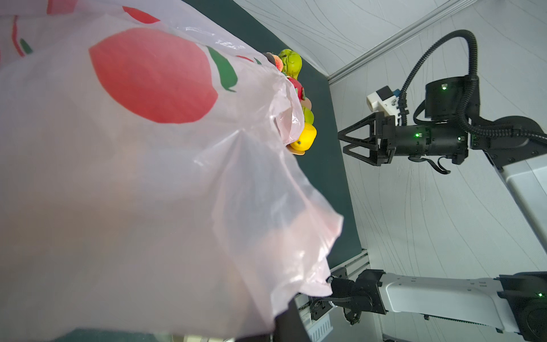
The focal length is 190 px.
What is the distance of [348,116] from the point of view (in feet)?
2.71

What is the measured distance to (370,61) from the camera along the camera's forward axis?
0.78 metres

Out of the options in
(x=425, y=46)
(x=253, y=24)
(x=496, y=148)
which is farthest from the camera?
(x=425, y=46)

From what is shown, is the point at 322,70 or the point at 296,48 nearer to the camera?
the point at 296,48

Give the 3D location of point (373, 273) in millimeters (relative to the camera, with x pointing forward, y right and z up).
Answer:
(446, 241, -233)

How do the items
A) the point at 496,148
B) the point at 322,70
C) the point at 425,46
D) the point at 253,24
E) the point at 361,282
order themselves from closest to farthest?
1. the point at 496,148
2. the point at 361,282
3. the point at 253,24
4. the point at 425,46
5. the point at 322,70

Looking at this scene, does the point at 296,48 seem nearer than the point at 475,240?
No

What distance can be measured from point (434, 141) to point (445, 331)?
61.5 centimetres

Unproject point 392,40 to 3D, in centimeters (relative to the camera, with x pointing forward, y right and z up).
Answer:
(70.3, 44.8, 43.4)

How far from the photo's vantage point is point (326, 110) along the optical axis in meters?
0.76

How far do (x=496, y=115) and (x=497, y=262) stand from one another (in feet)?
1.25

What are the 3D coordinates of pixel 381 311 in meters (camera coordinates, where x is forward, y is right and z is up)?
(0.406, 0.236, -0.287)

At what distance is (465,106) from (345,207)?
17.79 inches

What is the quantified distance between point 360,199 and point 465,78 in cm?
52.2

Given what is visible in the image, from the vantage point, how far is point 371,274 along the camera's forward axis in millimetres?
445

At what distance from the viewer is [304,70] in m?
0.69

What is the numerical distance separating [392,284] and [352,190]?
1.389 ft

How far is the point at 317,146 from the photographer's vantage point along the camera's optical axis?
2.130 ft

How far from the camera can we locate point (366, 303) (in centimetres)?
41.8

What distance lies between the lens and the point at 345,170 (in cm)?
81.3

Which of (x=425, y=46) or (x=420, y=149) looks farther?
(x=425, y=46)

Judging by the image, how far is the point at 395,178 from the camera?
2.274ft

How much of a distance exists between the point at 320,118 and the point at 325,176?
8.13 inches
